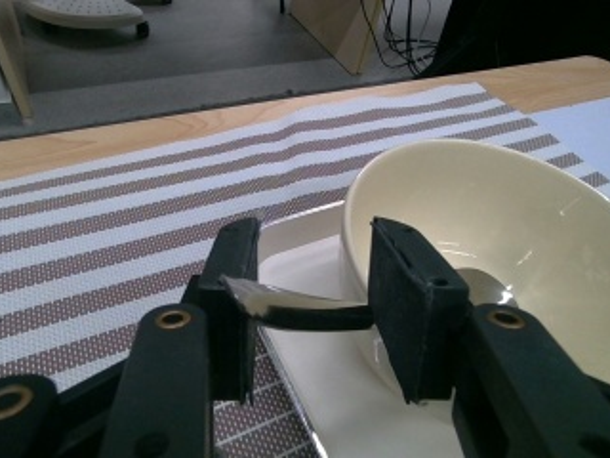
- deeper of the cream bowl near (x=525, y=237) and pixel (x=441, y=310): The cream bowl near (x=525, y=237).
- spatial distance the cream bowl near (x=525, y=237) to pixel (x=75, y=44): 167.2 cm.
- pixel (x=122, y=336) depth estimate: 17.0 cm.
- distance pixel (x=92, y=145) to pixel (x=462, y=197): 23.1 cm.
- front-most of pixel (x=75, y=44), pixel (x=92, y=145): Pixel (x=92, y=145).
